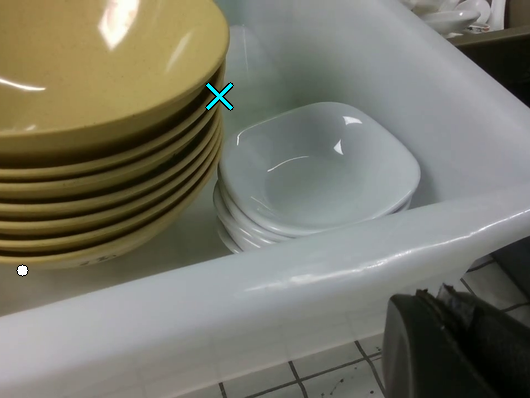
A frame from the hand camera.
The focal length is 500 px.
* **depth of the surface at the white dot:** 13.4 inches.
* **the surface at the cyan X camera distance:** 11.9 inches.
